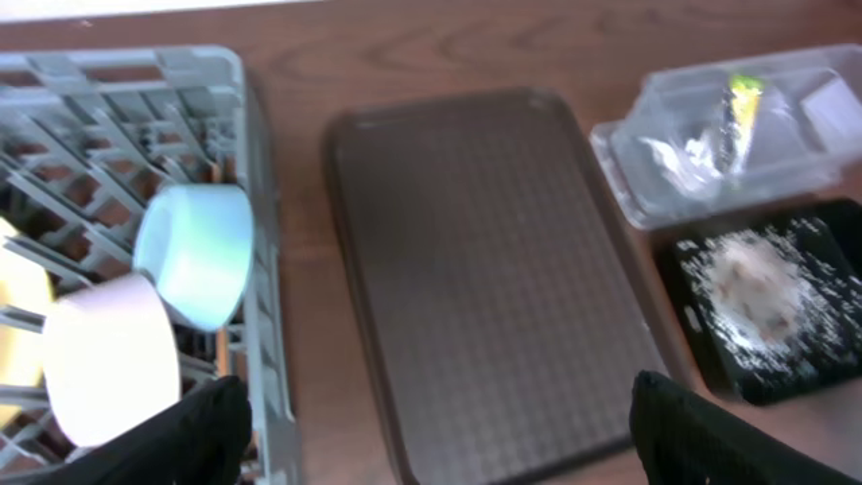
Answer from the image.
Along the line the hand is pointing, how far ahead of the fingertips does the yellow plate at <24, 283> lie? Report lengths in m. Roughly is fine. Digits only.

0.24

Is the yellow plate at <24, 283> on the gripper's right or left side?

left

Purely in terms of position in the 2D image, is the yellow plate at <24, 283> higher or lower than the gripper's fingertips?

higher

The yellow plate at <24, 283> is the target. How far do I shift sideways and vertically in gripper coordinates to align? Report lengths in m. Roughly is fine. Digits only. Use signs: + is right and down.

-0.34, 0.12

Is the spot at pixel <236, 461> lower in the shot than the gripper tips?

yes

